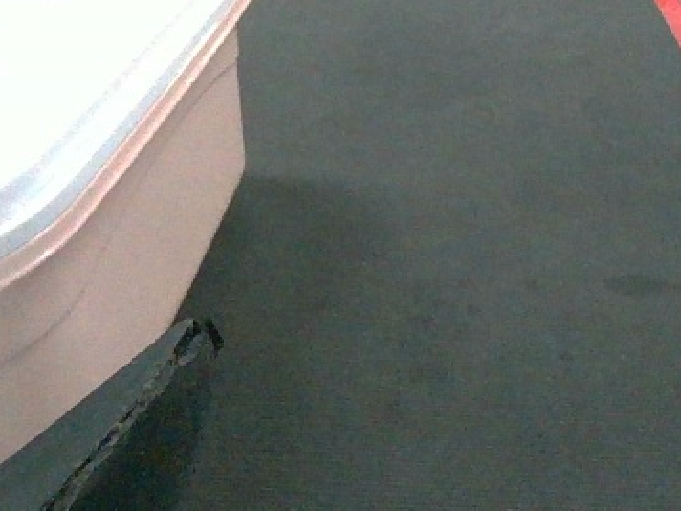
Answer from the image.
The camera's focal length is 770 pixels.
1. Along the gripper's pointing direction, how far is the fingertip plane from the box located at (58, 247), in cm? Just the number.
12.0
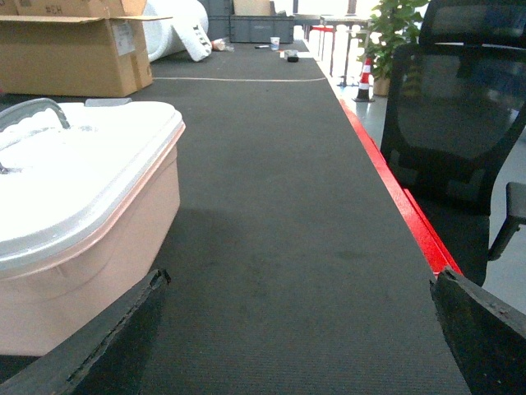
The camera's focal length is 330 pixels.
2. Along the gripper's pointing direction, how far is the fingertip plane from the box located at (91, 256), in cm? Just the number.
12.0
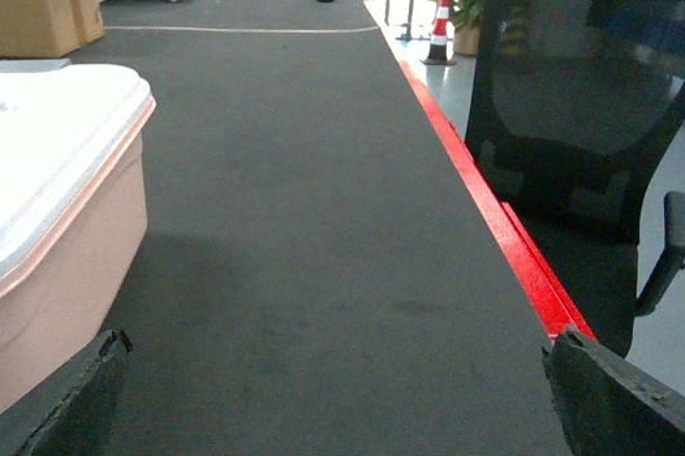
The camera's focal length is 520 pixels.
3. Along the gripper's pointing direction, how far is the fingertip plane from the box located at (4, 295), in cm? Just the number.
11.0
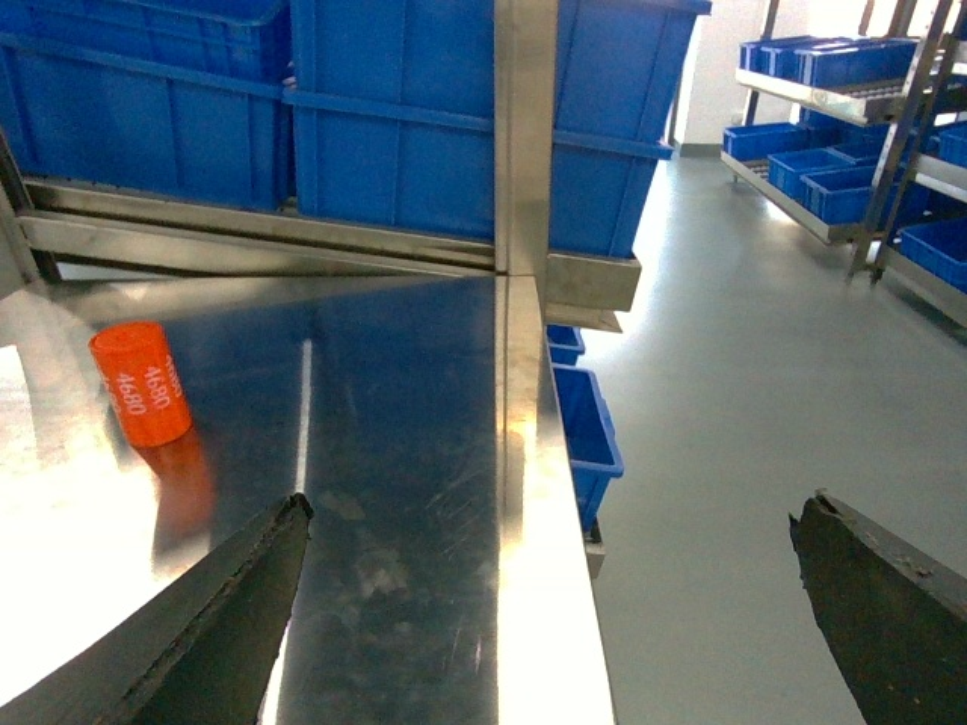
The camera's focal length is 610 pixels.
4. Along the gripper's pointing direction, how far is the fingertip plane from the capacitor, in cm? Just the number.
28.7
